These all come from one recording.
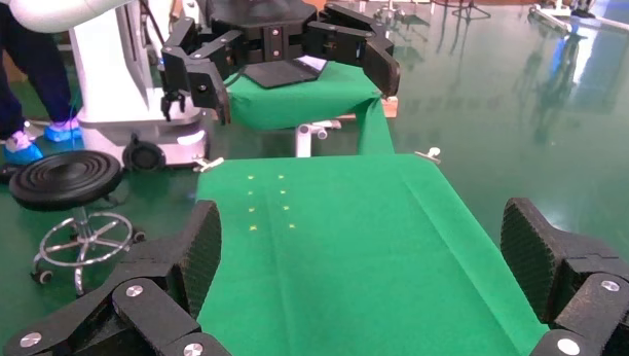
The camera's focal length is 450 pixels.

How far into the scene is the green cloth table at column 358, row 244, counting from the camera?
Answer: 0.82 metres
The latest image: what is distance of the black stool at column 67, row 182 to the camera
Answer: 1.32 metres
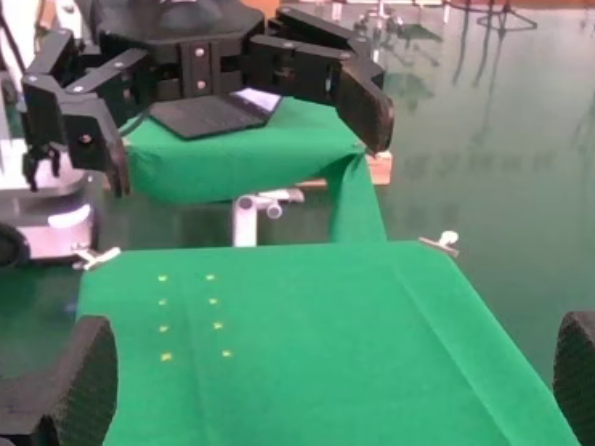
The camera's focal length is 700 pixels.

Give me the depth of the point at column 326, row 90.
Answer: 0.31 metres
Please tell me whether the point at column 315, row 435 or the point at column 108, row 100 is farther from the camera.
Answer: the point at column 315, row 435
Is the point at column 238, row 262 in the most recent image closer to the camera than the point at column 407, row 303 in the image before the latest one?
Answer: no
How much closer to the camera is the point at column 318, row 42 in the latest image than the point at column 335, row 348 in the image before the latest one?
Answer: 0.30 metres
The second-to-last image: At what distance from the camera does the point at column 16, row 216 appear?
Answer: 1.79 metres
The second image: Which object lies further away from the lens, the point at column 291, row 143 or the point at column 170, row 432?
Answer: the point at column 291, row 143
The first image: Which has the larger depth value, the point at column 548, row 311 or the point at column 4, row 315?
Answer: the point at column 4, row 315
